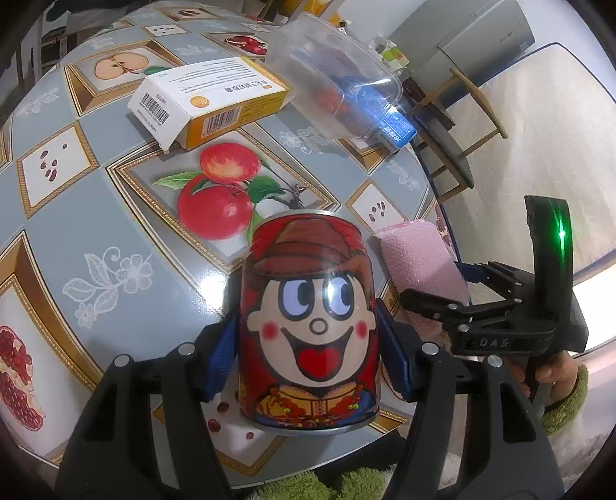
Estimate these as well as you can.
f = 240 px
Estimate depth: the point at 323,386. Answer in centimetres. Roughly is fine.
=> 7 centimetres
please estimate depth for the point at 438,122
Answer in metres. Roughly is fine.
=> 0.93 metres
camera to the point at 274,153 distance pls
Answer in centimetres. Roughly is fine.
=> 19 centimetres
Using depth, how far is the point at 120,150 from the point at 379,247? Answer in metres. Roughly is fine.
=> 0.23 metres
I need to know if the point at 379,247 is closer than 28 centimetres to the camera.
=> yes
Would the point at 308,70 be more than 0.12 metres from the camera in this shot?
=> yes
